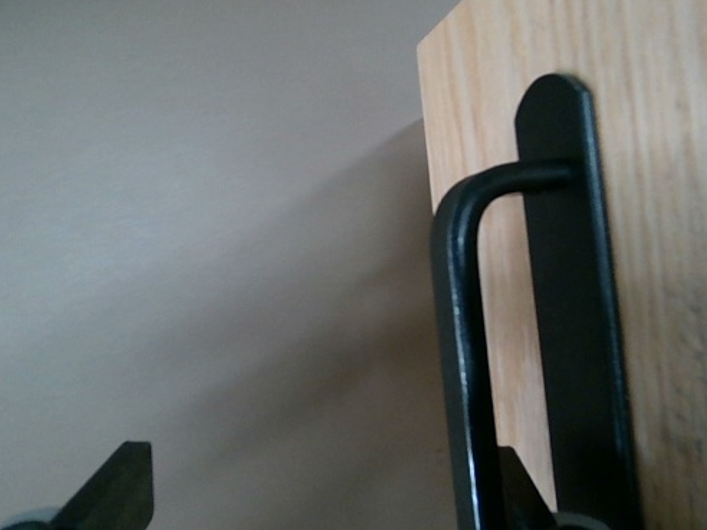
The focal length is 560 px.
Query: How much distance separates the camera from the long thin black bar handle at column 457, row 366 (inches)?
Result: Roughly 4.8 inches from the viewpoint.
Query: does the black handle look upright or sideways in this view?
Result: It looks roughly upright, with a slight tilt.
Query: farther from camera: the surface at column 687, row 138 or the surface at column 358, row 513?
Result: It would be the surface at column 358, row 513.
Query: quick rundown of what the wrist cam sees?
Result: A pale wooden panel with a black metal pull on a backplate fills the right side. The rest is a plain greyish surface with a soft shadow across it. Dark gripper fingertips poke in along the bottom edge.
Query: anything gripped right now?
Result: No, the jaws are apart with nothing clamped between them, though I can't tell if the right one is brushing the black pull.
